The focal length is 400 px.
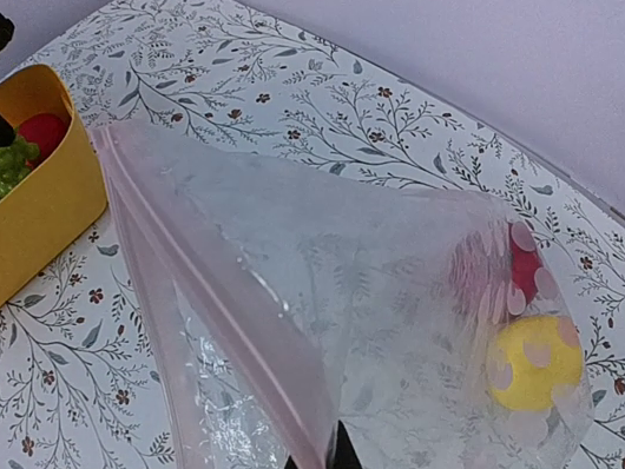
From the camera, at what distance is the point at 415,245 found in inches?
14.71

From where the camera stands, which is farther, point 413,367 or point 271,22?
point 271,22

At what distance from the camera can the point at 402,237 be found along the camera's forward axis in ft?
1.249

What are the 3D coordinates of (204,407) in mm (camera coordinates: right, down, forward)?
(-97, 155, 331)

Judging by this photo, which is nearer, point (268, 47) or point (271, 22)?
point (268, 47)

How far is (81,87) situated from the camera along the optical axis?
51.2 centimetres

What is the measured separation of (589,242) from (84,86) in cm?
69.3

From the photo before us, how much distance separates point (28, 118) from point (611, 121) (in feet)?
2.200

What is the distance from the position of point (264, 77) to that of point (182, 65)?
0.427 ft

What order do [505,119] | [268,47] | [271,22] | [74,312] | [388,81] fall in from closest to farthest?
[74,312]
[505,119]
[388,81]
[268,47]
[271,22]

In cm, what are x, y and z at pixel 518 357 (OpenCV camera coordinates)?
(15.9, 9.6, 27.4)

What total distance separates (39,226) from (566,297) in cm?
50.1

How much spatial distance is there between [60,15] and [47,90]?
16.58 inches

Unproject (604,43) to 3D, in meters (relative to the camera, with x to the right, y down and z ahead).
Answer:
(0.268, -0.175, 0.272)

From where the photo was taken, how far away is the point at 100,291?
1.158 ft

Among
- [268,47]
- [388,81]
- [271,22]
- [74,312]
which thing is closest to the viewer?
[74,312]

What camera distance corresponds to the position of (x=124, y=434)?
288 millimetres

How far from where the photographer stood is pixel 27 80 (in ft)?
1.223

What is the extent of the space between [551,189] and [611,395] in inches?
8.77

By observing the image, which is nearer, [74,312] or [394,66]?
[74,312]

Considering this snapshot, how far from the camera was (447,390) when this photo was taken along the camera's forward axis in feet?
0.987

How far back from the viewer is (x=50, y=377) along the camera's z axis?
311mm

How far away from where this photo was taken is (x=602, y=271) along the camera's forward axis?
33.2cm
